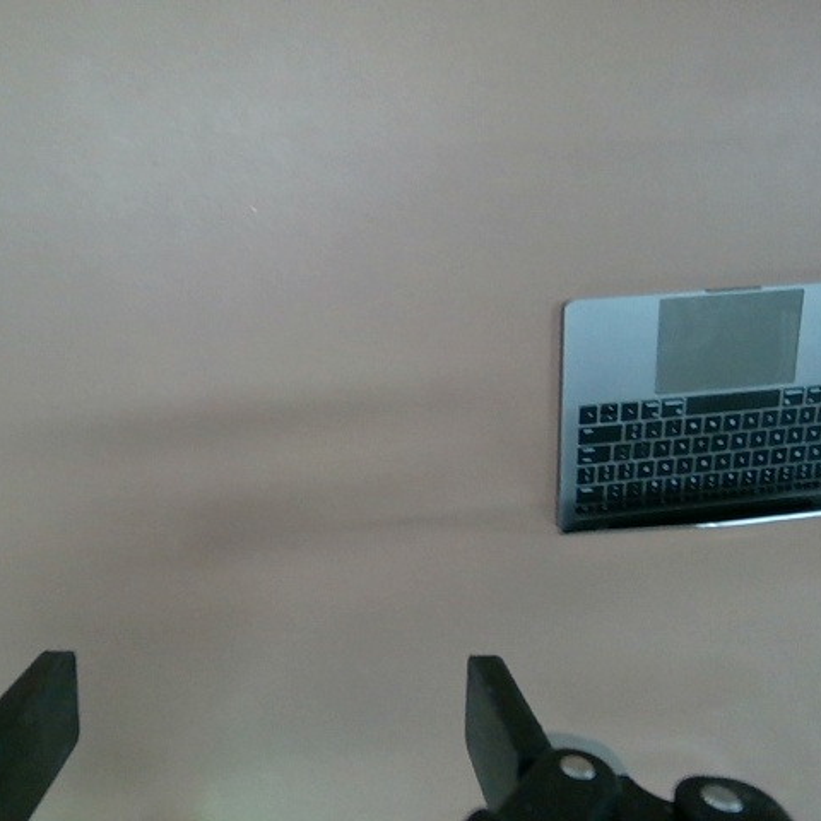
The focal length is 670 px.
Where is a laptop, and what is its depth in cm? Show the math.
Location: (712, 401)
Edge pixels: (703, 291), (713, 523)
Apparent span = sqrt((713 - 703)^2 + (523 - 291)^2) = 232 px
Real span: about 21.5 cm
Depth = focal length * real span / apparent span = 670 * 21.5 / 232 = 62.1 cm
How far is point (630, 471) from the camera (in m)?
0.59
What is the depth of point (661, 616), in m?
0.63
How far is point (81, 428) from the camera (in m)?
0.53
